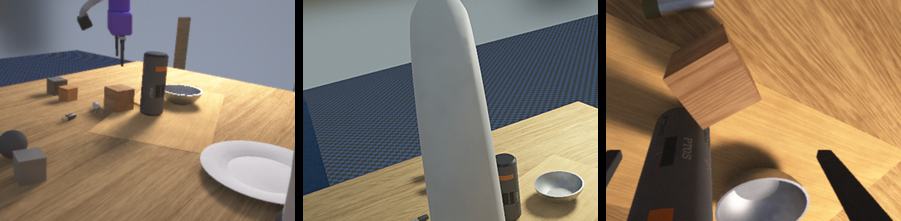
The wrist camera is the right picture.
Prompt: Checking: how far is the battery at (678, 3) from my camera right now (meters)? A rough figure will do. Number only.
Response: 0.14

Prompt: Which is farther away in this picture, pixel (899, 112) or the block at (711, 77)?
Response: pixel (899, 112)

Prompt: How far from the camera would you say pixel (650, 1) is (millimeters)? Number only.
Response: 134

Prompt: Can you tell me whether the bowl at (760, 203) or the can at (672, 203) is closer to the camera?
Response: can

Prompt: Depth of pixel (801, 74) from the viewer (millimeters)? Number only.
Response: 208

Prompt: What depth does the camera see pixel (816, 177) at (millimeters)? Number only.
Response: 301

